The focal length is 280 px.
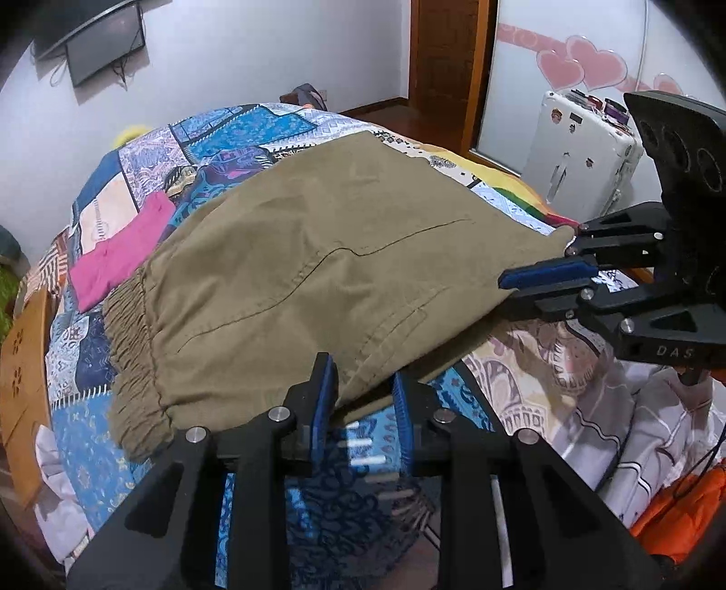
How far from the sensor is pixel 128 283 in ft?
0.518

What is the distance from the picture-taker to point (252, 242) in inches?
6.52

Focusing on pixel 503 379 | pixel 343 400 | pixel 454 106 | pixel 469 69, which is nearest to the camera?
pixel 343 400

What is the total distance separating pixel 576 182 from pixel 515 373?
917 millimetres

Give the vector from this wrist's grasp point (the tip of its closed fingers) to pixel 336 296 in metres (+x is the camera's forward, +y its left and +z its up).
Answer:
(0.009, 0.014, 0.033)

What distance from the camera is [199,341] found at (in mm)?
127

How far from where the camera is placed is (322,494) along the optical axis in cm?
9.4

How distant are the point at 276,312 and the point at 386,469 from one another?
0.305 feet

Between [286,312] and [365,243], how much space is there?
2.71 inches

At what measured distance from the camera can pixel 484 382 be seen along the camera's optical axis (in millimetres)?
132

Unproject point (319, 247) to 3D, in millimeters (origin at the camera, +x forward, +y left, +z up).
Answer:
(165, 27, 27)

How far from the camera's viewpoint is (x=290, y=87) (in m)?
1.337

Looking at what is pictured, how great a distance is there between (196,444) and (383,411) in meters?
0.081

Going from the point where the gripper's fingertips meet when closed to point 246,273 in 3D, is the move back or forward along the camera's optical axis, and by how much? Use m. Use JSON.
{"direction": "forward", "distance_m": 0.026}

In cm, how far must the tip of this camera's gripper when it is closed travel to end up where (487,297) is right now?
7.1

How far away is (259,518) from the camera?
0.040 meters

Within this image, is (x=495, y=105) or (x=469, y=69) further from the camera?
(x=469, y=69)

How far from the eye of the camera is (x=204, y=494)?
4.6cm

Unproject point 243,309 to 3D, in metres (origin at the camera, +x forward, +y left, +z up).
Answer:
(0.142, 0.066, -0.009)

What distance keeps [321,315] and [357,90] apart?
2.181 metres

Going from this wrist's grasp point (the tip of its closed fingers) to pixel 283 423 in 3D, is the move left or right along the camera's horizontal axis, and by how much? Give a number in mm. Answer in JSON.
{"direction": "left", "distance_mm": 23}

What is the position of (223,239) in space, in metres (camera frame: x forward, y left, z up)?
(0.162, 0.092, 0.034)

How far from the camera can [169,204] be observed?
1.239 feet

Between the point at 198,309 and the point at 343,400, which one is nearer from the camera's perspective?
the point at 343,400

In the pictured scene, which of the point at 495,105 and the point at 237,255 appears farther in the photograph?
the point at 495,105

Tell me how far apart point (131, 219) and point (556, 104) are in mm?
1222

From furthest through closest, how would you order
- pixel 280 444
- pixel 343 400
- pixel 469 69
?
1. pixel 469 69
2. pixel 343 400
3. pixel 280 444
